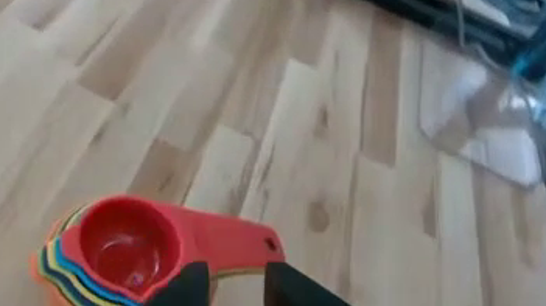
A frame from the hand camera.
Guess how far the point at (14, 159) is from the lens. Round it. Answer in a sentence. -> The depth of the point at (14, 159) is 35 centimetres.
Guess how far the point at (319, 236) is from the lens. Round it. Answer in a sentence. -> The distance between the lens and the point at (319, 236) is 42 centimetres.
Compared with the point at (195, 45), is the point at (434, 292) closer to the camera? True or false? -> True.
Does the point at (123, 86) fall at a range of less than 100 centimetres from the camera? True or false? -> True.
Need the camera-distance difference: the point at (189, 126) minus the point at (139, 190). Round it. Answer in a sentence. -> Measured from the camera, the point at (189, 126) sits behind the point at (139, 190) by 7 centimetres.
